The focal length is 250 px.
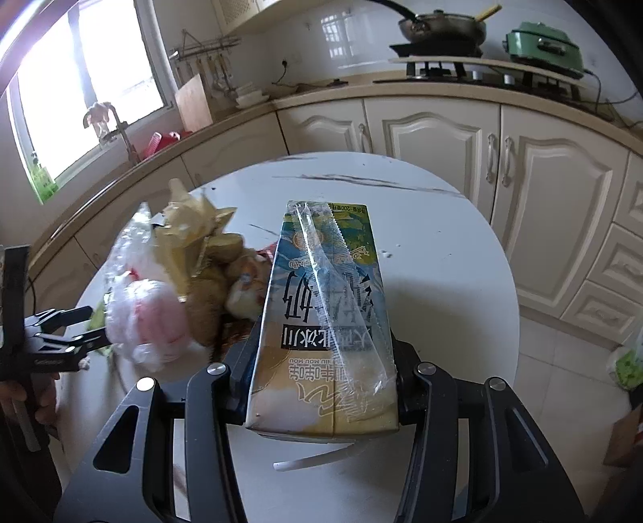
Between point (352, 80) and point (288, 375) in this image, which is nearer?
point (288, 375)

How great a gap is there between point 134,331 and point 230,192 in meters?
0.278

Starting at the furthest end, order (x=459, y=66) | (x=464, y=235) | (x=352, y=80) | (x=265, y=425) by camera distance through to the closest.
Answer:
(x=352, y=80), (x=459, y=66), (x=464, y=235), (x=265, y=425)

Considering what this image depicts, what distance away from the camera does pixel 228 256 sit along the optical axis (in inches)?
6.32

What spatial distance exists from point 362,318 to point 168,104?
1.386 m

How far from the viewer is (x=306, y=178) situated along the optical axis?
306mm

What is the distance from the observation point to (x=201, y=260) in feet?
0.515

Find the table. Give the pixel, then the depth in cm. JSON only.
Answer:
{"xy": [461, 250], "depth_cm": 15.0}

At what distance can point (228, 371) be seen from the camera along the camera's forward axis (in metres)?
0.072

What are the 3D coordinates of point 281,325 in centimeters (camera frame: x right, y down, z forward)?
(-1.3, 2.2, 8.3)

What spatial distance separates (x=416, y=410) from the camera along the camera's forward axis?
61mm

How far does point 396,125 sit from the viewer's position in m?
0.586

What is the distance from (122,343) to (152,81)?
1.380 metres

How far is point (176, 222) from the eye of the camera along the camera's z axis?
0.520ft

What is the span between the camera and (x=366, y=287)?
0.092 metres

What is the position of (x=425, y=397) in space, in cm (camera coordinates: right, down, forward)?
(3.3, 4.2, 6.3)

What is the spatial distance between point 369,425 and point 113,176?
123.9cm

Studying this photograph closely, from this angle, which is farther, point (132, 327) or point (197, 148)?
point (197, 148)
